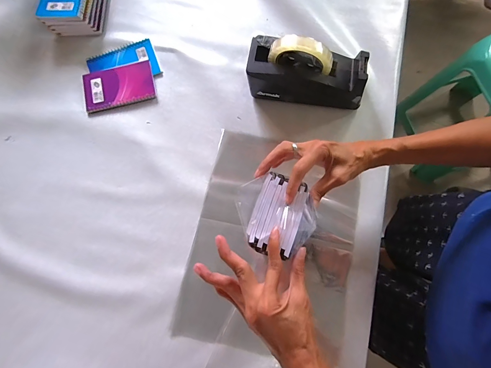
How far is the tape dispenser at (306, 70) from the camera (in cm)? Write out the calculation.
Endpoints: (246, 65), (366, 82)
Actual span: about 20.6 cm
Span in the image = sqrt((366 - 246)^2 + (82 - 65)^2) = 121 px
Focal length: about 290 px
Distance = focal length * actual span / span in the image = 290 * 20.6 / 121 = 49.4 cm
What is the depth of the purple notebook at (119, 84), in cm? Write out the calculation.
Endpoints: (84, 96), (154, 80)
Actual span: about 13.9 cm
Span in the image = sqrt((154 - 84)^2 + (96 - 80)^2) = 72 px
Distance = focal length * actual span / span in the image = 290 * 13.9 / 72 = 56.0 cm
